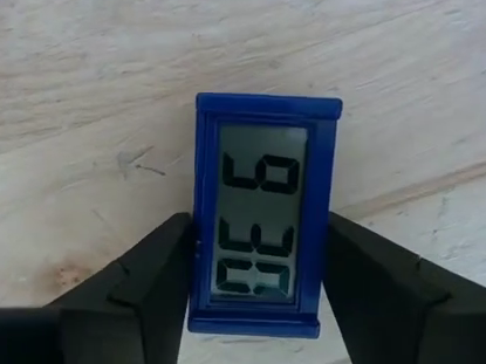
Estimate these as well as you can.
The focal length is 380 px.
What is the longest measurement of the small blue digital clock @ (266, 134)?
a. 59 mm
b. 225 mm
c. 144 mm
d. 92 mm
a
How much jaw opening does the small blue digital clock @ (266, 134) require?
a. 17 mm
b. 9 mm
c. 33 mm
c
